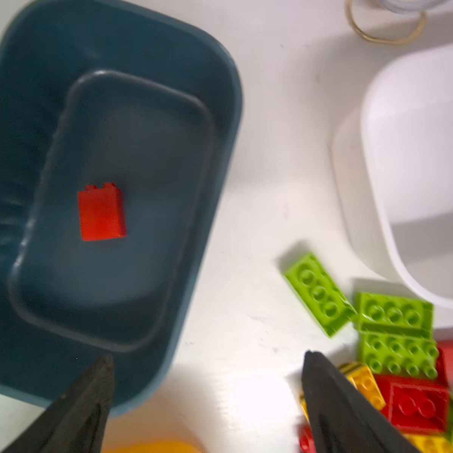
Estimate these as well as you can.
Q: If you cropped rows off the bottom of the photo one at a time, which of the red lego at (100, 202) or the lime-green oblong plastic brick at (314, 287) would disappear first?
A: The lime-green oblong plastic brick
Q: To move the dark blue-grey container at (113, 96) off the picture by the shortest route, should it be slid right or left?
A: Left
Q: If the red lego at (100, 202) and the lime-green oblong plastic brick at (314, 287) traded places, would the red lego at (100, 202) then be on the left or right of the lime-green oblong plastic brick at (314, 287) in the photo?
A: Right
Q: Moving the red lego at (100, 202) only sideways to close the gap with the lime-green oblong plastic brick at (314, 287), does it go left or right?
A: Right
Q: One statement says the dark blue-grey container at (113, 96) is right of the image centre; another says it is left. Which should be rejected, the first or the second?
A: The first
